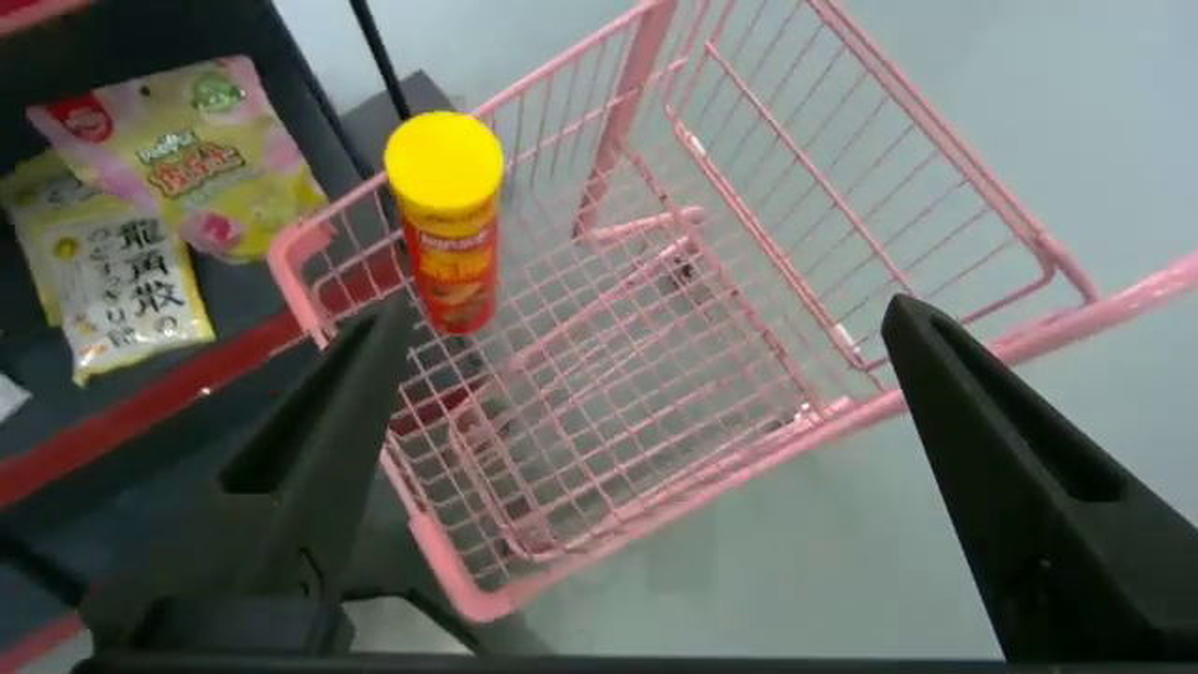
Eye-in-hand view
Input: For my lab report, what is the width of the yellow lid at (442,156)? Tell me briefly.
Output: The yellow lid at (442,156) measures 7 centimeters across.
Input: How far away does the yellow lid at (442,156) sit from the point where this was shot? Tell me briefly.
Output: Looking through the camera, the yellow lid at (442,156) is about 36 centimeters away.
